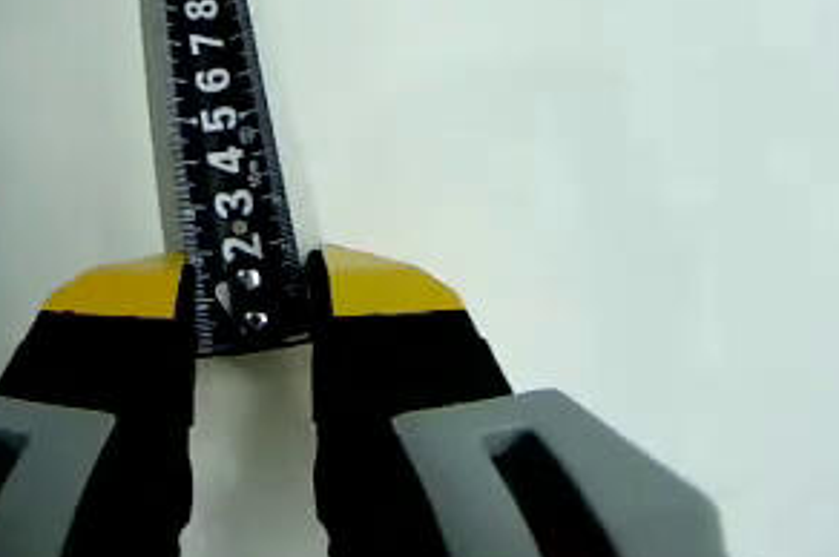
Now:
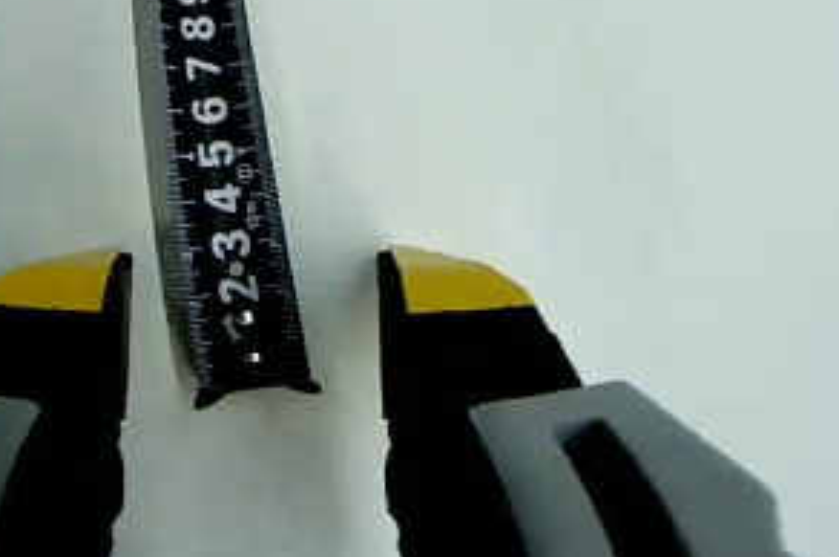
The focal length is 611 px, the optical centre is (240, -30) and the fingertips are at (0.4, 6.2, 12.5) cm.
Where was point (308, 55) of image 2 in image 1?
[327, 140]
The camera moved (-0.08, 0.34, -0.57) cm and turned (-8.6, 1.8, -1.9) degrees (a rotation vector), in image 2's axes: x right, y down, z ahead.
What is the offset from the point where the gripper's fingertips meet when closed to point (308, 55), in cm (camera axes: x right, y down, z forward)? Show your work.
Match in image 1: (327, 140)
Lens distortion: too large to triangulate
Depth by eye ≈ 15.4 cm
Right of the camera = (x − centre x) × depth / focal length = (308 − 240) × 15.4 / 611 = 1.7 cm
Down from the camera = (y − centre y) × depth / focal length = (55 − (-30)) × 15.4 / 611 = 2.1 cm
Offset = (right, down, depth) − fingertips = (1.7, 2.1, 15.4) − (0.4, 6.2, 12.5) = (1.3, -4.1, 2.9) cm
Would closing now pinch that exact spot? no
